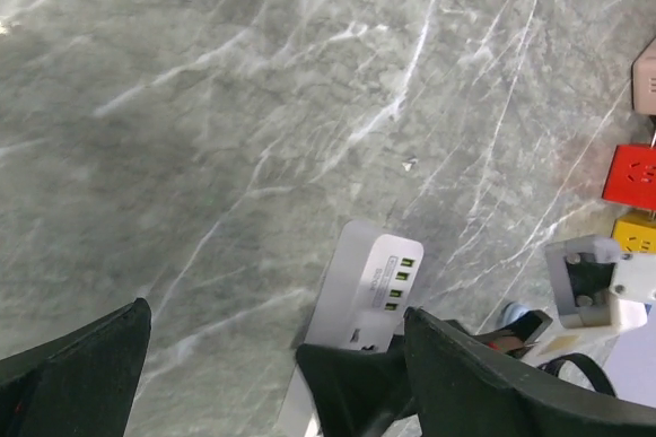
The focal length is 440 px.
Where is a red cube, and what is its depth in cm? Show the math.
Position in the image: (631, 175)
Edges: (629, 145), (629, 204)
Span in pixels = 204 - 145 = 59 px
True span ≈ 6.1 cm
Distance = focal length × true span / span in pixels = 440 × 6.1 / 59 = 45.5 cm
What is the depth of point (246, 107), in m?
0.223
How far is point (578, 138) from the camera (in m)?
0.410
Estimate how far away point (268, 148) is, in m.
0.237
